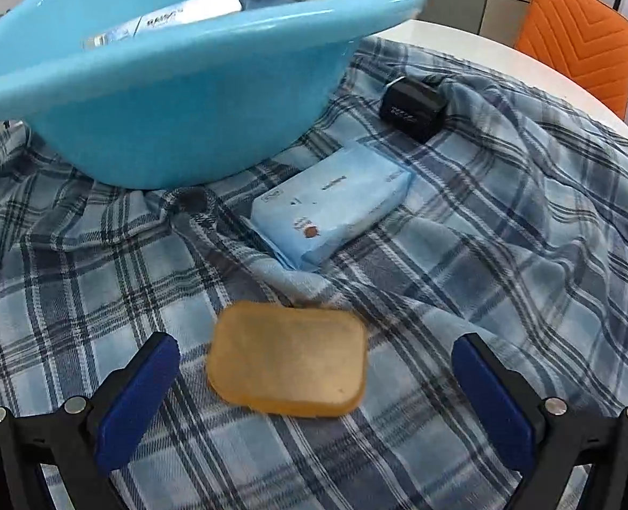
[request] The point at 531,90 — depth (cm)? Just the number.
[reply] 29.8
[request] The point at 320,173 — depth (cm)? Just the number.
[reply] 16.3
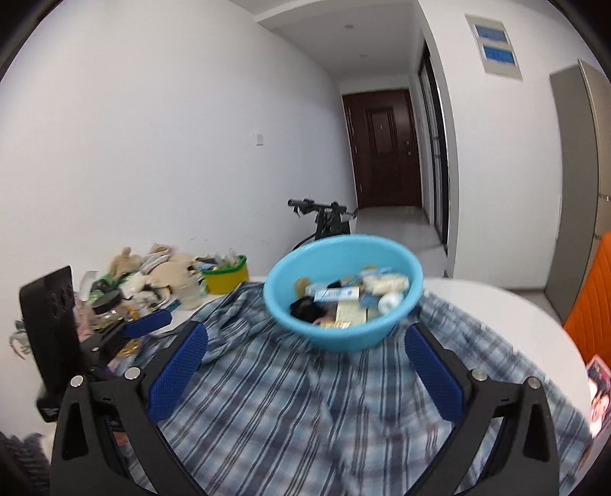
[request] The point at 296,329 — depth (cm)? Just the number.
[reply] 34.1
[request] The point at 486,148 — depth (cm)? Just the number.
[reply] 104.2
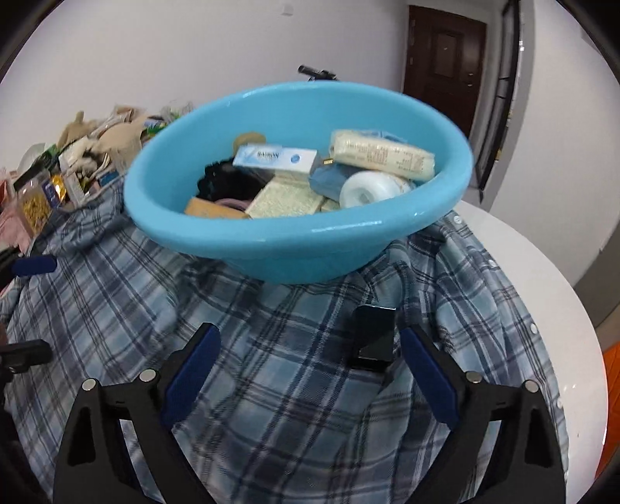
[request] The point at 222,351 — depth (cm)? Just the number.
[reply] 16.4
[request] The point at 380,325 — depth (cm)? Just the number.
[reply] 15.2
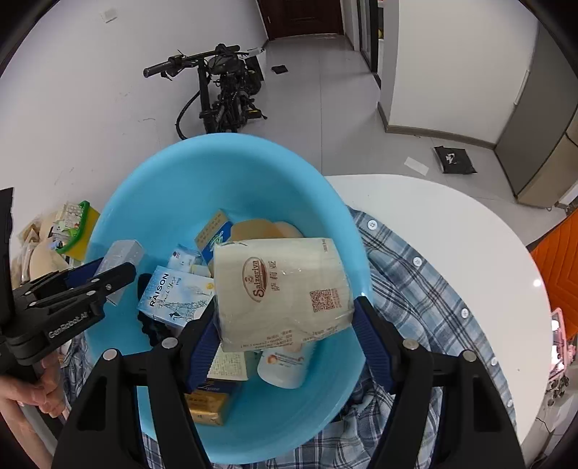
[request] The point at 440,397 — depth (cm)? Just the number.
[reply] 16.1
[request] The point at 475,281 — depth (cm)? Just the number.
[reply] 22.0
